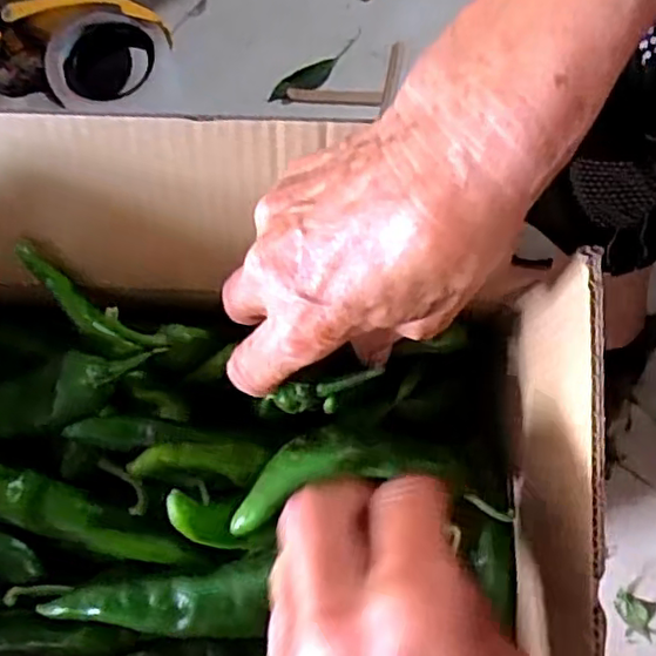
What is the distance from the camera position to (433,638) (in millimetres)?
191

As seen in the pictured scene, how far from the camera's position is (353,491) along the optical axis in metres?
0.253

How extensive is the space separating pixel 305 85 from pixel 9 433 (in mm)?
506

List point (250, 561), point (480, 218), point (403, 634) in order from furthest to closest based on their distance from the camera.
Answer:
point (250, 561), point (480, 218), point (403, 634)

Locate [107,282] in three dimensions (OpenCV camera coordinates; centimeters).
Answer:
(-10.2, -2.1, 33.2)

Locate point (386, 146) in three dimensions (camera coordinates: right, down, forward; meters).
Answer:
(0.019, -0.057, 0.226)

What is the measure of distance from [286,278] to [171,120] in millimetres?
87

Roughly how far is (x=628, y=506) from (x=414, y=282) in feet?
1.609

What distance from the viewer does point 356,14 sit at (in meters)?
0.739

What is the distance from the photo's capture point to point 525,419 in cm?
30.4

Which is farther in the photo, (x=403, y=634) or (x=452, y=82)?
(x=452, y=82)

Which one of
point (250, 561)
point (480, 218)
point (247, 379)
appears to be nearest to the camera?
point (480, 218)

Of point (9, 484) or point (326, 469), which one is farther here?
point (9, 484)

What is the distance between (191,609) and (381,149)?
198mm

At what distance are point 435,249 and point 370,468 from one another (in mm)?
107

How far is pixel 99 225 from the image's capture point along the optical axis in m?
0.311

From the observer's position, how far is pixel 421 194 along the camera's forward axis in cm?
21.5

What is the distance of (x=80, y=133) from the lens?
0.280 meters

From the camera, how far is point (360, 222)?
0.226 meters

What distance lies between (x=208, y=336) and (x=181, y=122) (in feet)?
0.342

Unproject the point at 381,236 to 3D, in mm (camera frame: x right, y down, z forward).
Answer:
(17, -29, 224)

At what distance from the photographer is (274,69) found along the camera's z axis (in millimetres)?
727
